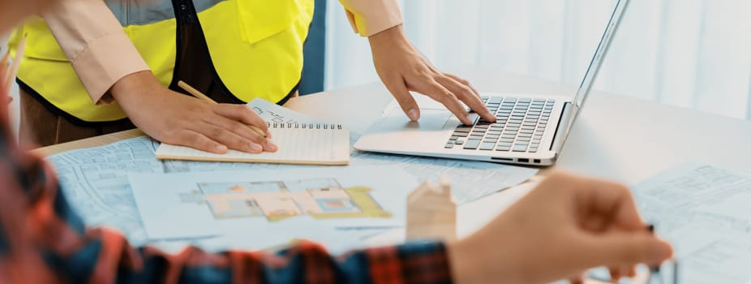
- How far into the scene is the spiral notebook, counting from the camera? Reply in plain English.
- The spiral notebook lies at roughly 1.47 metres from the camera.
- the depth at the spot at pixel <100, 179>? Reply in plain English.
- Relative to the camera, the spot at pixel <100, 179> sits at a depth of 1.34 metres.
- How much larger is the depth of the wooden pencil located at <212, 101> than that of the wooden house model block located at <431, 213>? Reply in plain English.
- The difference in camera distance, the wooden pencil located at <212, 101> minus the wooden house model block located at <431, 213>, is 0.34 metres.
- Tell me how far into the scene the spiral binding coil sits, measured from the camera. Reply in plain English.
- The image puts the spiral binding coil at a depth of 1.50 metres.
